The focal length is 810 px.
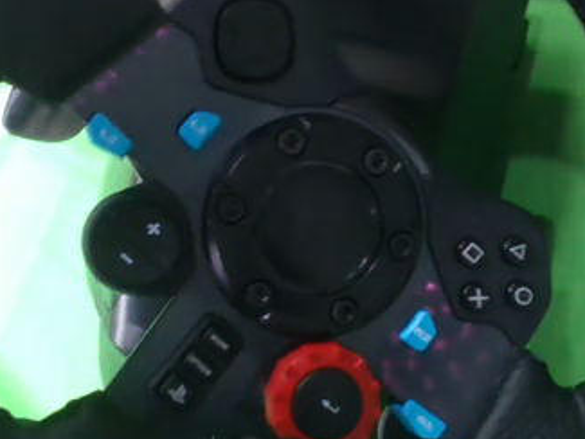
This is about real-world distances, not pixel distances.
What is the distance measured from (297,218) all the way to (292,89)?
0.133 feet

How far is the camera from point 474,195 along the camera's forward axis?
26.6 centimetres

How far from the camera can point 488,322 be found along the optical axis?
0.262 m

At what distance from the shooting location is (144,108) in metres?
0.240

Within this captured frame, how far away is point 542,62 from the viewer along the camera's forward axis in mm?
383

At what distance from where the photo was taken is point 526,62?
386 mm

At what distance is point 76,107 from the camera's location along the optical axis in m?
0.235

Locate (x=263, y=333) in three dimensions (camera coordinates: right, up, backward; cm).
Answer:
(-0.9, -3.6, -25.6)

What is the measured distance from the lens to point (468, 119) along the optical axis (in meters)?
0.340

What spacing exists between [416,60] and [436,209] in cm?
7.7

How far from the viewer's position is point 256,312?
0.253m

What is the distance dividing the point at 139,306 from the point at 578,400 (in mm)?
146

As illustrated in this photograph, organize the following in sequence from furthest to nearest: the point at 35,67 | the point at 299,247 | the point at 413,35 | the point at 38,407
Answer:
the point at 38,407, the point at 413,35, the point at 299,247, the point at 35,67

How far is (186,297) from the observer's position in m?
0.251

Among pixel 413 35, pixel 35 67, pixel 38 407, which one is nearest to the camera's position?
pixel 35 67

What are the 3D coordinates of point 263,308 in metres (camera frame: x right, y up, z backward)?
(-0.009, -0.028, -0.254)

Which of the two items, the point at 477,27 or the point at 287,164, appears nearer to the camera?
the point at 287,164

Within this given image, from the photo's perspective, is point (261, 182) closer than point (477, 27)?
Yes

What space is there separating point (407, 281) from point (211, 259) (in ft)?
0.207

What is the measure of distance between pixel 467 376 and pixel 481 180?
139mm

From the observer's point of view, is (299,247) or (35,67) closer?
(35,67)

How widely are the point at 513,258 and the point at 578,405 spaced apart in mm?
50

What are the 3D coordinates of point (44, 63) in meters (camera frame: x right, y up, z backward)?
(-0.070, 0.044, -0.226)
